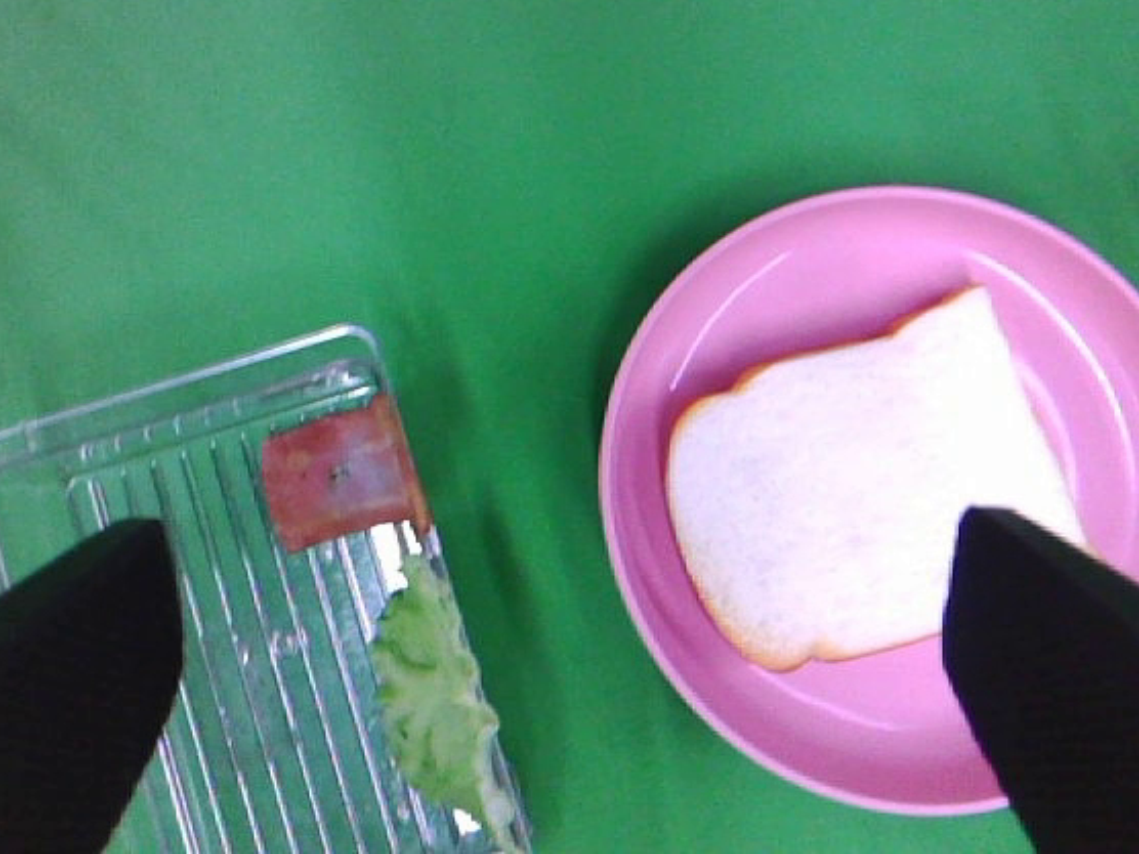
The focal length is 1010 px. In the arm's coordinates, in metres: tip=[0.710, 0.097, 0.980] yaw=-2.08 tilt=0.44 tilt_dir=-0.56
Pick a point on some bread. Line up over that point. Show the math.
Bread: pixel (822, 480)
Where the gripper would land: (531, 455)
Error right in the image: about 0.096 m
Error up in the image: about -0.005 m
Image right, in the arm's axes = (cos(yaw), sin(yaw)) = (cos(-2.08), sin(-2.08)) = (-0.487, -0.873)
Image up, in the arm's axes = (-sin(yaw), cos(yaw)) = (0.873, -0.487)
Move = error right * image right + error up * image up = 0.096 * (-0.487, -0.873) + (-0.005) * (0.873, -0.487) = (-0.051, -0.081) m
New position = tip + move = (0.710, 0.097) + (-0.051, -0.081) = (0.659, 0.016) m
Length of the move = sqrt((-0.051)^2 + (-0.081)^2) = 0.096 m
Already lined up (within 0.02 m)? 0.096 >= 0.02, so no
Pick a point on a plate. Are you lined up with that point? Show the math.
Plate: pixel (822, 271)
Where the gripper would land: (531, 455)
Error right in the image: about 0.104 m
Error up in the image: about 0.068 m
Image right, in the arm's axes = (cos(yaw), sin(yaw)) = (cos(-2.08), sin(-2.08)) = (-0.487, -0.873)
Image up, in the arm's axes = (-sin(yaw), cos(yaw)) = (0.873, -0.487)
Move = error right * image right + error up * image up = 0.104 * (-0.487, -0.873) + 0.068 * (0.873, -0.487) = (0.009, -0.124) m
New position = tip + move = (0.710, 0.097) + (0.009, -0.124) = (0.719, -0.027) m
Length of the move = sqrt(0.009^2 + (-0.124)^2) = 0.124 m
Lined up (within 0.02 m)? 0.124 >= 0.02, so no
